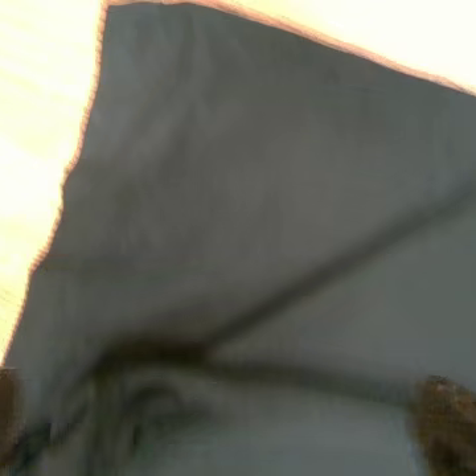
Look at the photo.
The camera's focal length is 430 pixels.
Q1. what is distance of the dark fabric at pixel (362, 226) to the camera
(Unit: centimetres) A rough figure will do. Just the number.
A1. 24

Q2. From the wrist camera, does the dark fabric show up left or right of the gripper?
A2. right

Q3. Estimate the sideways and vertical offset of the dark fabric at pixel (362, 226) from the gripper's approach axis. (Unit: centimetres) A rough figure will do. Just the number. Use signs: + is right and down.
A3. (8, 3)

